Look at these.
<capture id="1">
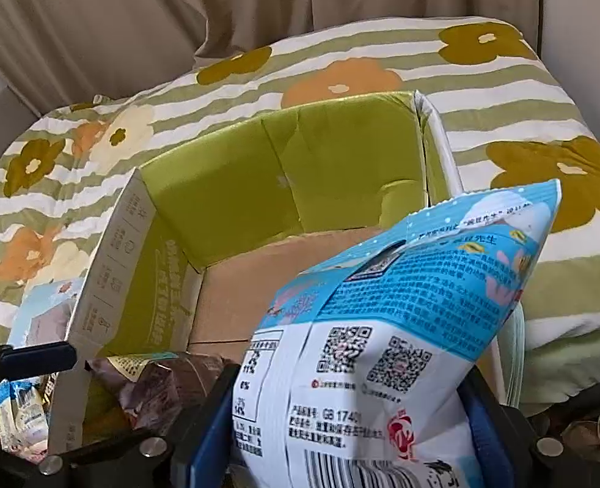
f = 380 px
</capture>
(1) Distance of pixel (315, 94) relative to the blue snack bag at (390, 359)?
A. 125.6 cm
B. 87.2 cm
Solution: B
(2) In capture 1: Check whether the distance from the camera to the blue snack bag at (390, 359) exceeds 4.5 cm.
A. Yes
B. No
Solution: A
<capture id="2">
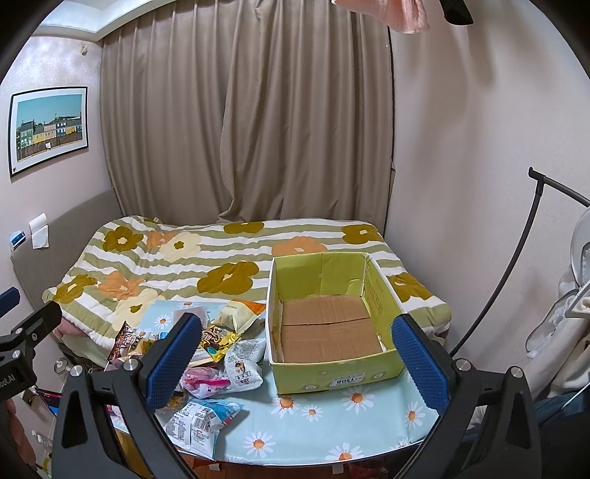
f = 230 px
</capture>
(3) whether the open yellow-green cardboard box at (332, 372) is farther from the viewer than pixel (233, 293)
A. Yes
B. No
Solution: B
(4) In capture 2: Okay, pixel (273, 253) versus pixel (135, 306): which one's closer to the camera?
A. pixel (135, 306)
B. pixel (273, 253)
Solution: A
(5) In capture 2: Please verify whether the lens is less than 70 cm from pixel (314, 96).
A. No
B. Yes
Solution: A
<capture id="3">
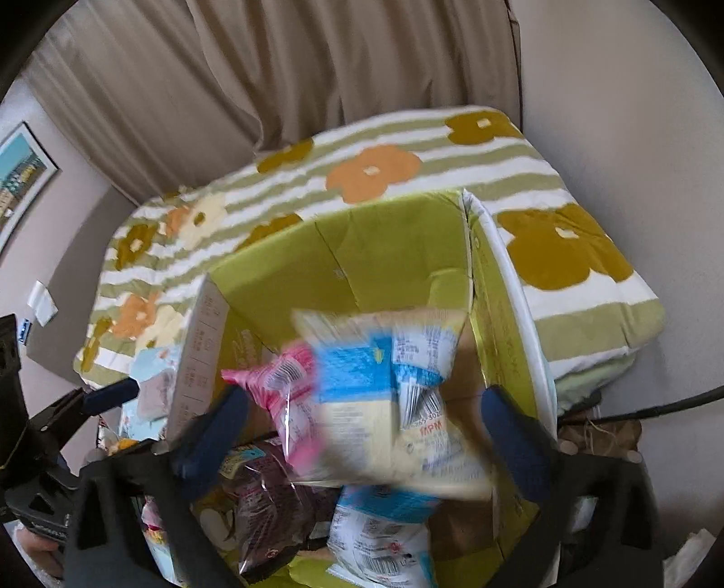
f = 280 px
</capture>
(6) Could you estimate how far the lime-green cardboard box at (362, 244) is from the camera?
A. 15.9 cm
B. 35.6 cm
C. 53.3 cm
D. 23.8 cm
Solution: D
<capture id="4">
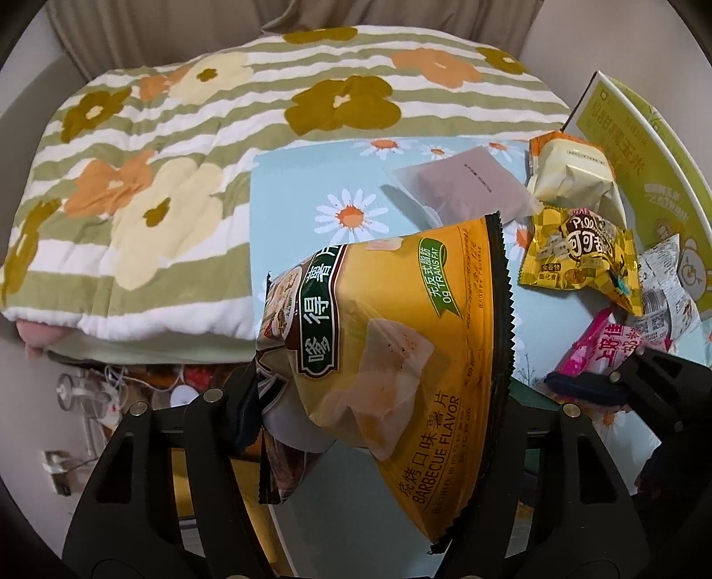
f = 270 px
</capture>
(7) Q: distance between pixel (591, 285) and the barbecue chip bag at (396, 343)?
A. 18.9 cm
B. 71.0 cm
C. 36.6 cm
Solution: A
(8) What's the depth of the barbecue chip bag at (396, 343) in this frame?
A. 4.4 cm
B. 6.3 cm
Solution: B
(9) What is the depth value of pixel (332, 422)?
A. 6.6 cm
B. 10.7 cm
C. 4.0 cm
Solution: A
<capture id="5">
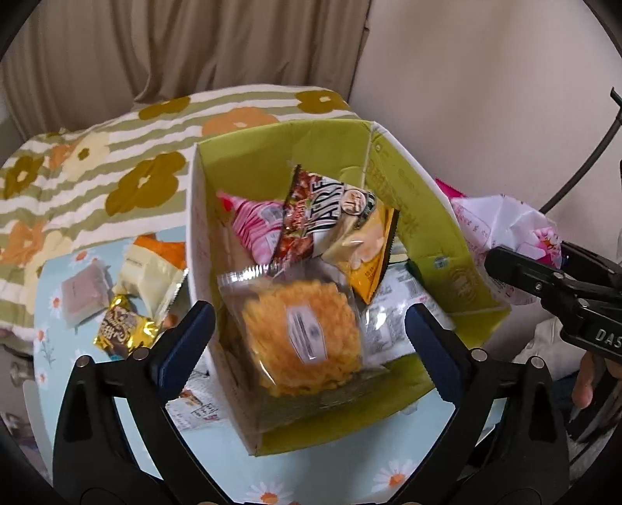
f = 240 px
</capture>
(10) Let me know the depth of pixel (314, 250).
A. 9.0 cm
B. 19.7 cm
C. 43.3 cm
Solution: B
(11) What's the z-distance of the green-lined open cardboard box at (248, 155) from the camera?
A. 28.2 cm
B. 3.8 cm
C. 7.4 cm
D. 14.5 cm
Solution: A
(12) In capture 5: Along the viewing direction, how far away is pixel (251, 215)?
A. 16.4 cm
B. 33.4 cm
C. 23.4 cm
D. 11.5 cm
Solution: C
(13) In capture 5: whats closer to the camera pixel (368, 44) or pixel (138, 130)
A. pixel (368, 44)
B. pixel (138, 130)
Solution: B
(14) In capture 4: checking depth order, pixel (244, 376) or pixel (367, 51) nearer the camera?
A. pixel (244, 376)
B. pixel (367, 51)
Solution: A
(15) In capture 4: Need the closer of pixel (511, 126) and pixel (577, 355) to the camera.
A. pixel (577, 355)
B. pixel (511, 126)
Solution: A
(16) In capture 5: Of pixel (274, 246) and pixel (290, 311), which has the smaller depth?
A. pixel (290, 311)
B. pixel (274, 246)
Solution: A
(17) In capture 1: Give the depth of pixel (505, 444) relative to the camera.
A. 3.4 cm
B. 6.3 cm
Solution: B
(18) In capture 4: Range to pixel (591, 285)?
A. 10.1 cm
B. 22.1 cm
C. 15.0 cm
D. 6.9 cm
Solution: C
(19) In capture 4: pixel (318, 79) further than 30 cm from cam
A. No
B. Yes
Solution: B
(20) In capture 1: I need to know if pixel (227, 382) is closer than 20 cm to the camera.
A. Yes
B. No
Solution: A
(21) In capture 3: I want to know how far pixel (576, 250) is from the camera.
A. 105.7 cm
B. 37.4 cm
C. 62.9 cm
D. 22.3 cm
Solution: B
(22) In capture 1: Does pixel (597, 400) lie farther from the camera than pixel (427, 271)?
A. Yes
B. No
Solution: A
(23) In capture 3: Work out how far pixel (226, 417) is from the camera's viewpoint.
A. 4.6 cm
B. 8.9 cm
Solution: B
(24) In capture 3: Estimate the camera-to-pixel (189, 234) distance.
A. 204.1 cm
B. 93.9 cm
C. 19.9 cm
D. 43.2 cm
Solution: B
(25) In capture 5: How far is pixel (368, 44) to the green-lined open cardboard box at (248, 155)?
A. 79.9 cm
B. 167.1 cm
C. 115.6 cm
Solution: C
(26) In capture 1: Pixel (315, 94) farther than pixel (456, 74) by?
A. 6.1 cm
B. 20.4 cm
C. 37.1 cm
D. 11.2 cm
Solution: D
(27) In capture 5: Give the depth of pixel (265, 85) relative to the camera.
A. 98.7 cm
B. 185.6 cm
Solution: A
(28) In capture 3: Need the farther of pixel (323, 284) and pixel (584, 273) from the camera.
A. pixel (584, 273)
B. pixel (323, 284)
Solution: A
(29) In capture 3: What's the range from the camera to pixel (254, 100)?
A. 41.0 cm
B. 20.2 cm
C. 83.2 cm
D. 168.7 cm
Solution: C
